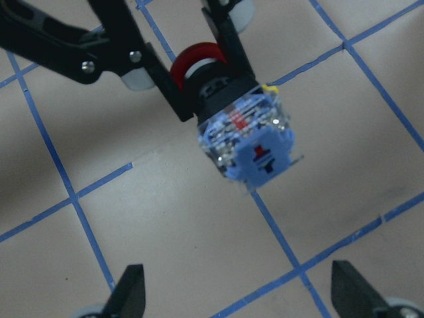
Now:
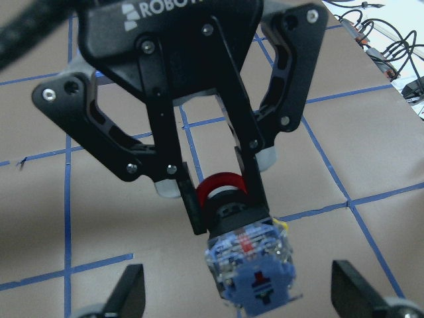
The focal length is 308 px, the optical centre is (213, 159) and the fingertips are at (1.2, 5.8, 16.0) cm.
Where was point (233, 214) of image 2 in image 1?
[218, 91]
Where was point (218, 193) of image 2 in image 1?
[196, 70]
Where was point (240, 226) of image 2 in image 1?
[229, 102]
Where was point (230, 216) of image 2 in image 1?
[215, 94]
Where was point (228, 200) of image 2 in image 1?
[208, 76]
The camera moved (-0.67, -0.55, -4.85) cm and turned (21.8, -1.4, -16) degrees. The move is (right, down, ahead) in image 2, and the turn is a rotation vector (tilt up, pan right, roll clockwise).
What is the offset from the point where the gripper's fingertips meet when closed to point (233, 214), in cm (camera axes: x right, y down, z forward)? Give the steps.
Same point in image 1: (218, 91)
Lens distortion: small
Without the rotation = (218, 91) rotated by (-21.8, 1.4, 16) degrees = (227, 213)
Disparity in x = 227 - 233 = -6 px, too small to triangulate
Estimated depth ≈ 15.9 cm
Right of the camera = (x - centre x) * depth / focal length = (233 - 213) * 15.9 / 308 = 1.0 cm
Down from the camera = (y - centre y) * depth / focal length = (214 - 159) * 15.9 / 308 = 2.8 cm
Offset = (right, down, depth) - fingertips = (1.0, 2.8, 15.9) - (1.2, 5.8, 16.0) = (-0.2, -3.0, -0.1) cm
Is that point where the fingertips would close? no
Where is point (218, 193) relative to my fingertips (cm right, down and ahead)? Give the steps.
Same point in image 1: (196, 70)
Lens distortion: small
Without the rotation = (196, 70) rotated by (-21.8, 1.4, 16) degrees = (212, 188)
Disparity in x = 212 - 218 = -6 px, too small to triangulate
Estimated depth ≈ 18.1 cm
Right of the camera = (x - centre x) * depth / focal length = (218 - 213) * 18.1 / 308 = 0.3 cm
Down from the camera = (y - centre y) * depth / focal length = (193 - 159) * 18.1 / 308 = 2.0 cm
Offset = (right, down, depth) - fingertips = (0.3, 2.0, 18.1) - (1.2, 5.8, 16.0) = (-0.9, -3.8, 2.1) cm
Is that point where the fingertips would close? no
